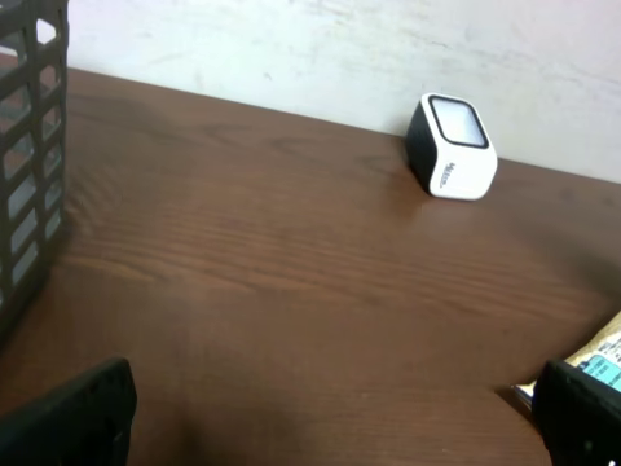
How much distance separates the camera from the scanner seen at (452, 146)?
(A) 121.0 in
(B) 35.0 in
(C) 18.8 in
(D) 65.1 in
Answer: C
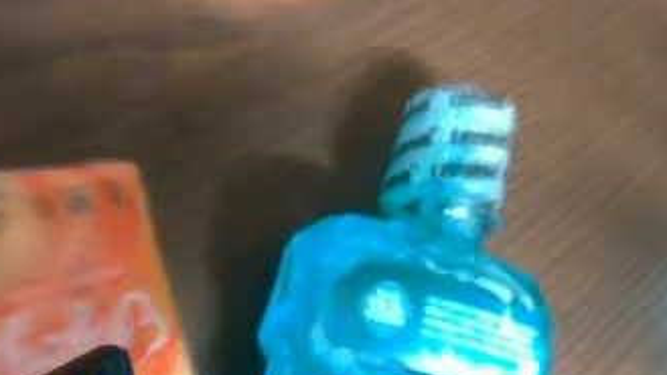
How much distance separates the camera from the spot at (442, 142)?
(A) 4.5 in
(B) 6.4 in
Answer: B
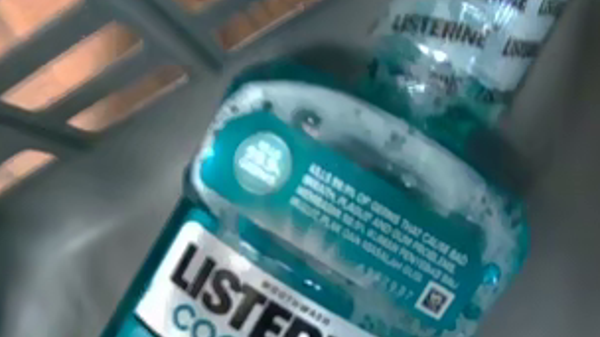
How much distance separates the camera from the spot at (559, 306)?
(A) 6.0 in
(B) 8.8 in
Answer: A
